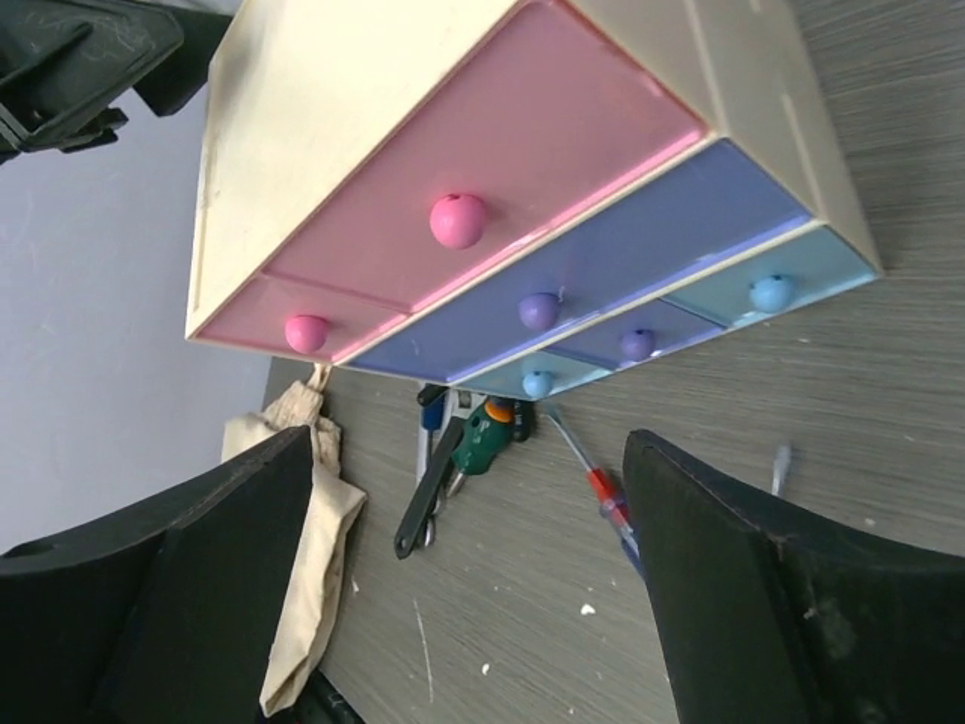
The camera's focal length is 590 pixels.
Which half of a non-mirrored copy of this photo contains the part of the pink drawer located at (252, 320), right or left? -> Left
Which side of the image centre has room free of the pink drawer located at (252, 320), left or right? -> Right
